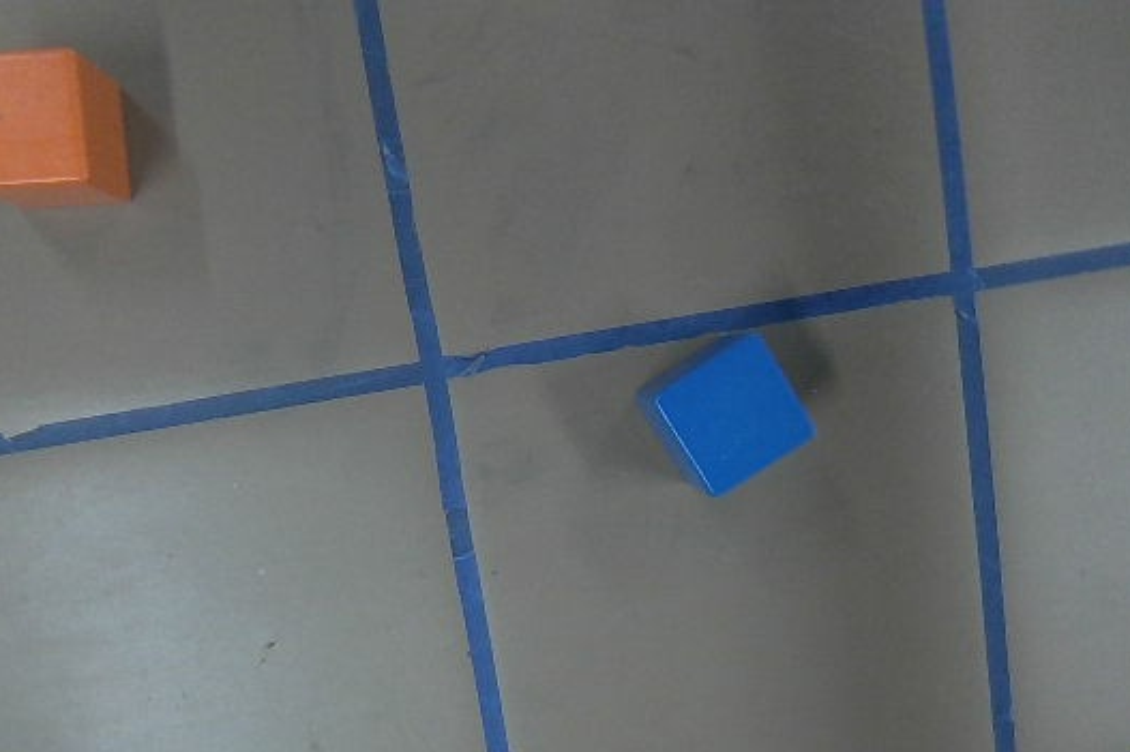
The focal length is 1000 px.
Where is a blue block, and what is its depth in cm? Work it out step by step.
Pixel: (725, 412)
Edges: (669, 449), (786, 377)
Size in pixels = sqrt((786 - 669)^2 + (449 - 377)^2) = 137 px
Physical size ≈ 5.4 cm
Distance = focal length * physical size / size in pixels = 1000 * 5.4 / 137 = 39.4 cm
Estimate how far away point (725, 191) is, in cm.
43.2
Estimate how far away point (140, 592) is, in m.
0.45
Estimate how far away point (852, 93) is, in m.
0.43
